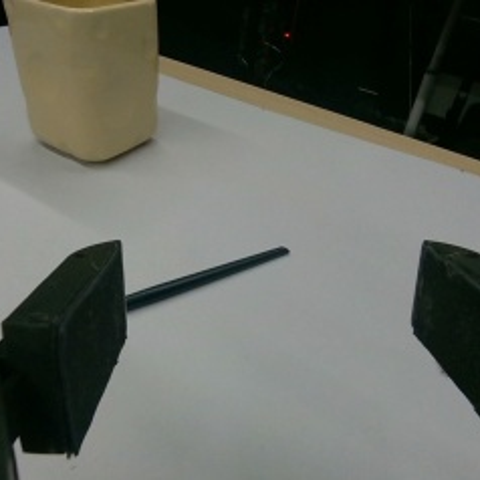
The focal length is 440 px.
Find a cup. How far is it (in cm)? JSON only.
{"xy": [83, 41], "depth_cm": 27.4}
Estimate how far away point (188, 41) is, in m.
1.587
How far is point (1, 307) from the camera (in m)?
0.223
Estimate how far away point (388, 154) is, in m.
0.395
